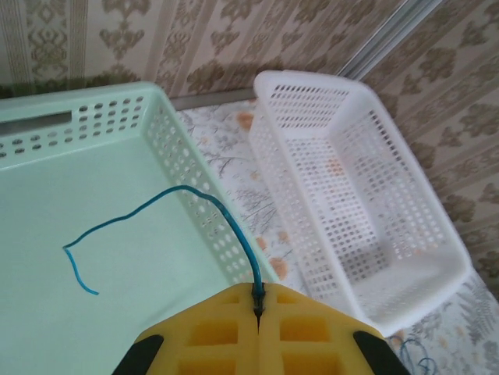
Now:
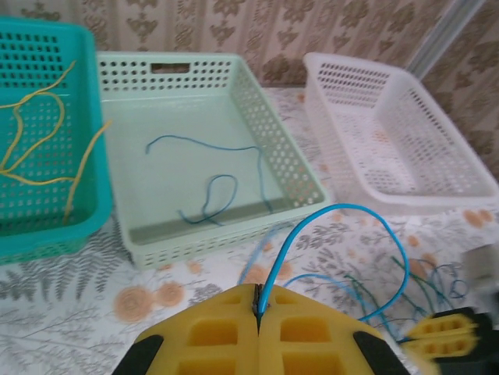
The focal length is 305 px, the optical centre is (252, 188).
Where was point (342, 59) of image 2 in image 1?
[299, 78]
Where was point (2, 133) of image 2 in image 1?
out of view
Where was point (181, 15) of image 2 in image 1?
[36, 16]
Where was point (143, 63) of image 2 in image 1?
out of view
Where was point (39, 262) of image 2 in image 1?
out of view
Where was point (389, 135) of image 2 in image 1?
[344, 164]
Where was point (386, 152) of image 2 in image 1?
[343, 191]
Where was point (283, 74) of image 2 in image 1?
[214, 82]
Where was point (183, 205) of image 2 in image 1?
out of view
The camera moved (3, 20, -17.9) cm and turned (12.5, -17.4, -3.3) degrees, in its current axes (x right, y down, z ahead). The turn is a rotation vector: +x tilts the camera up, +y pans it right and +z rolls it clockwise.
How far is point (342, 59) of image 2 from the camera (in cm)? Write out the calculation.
In image 1: (299, 78)
Lens distortion: small
With the camera's turn undone = (299, 78) rotated by (-12.5, 17.4, 3.3) degrees = (401, 148)
Parallax in y = 148 − 59 = 89 px
Pixels from centre = 148 − 188 = -40 px
Depth = (focal length × move down − pixels from centre × move ahead) ÷ parallax = (305 × 20 − (-40) × (-17.9)) ÷ 89 = (6100 − 716) ÷ 89 = 5384 ÷ 89 = 60.5 cm
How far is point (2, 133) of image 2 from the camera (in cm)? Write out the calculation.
In image 1: out of view, so can't triangulate
Estimated depth ≈ 41.6 cm
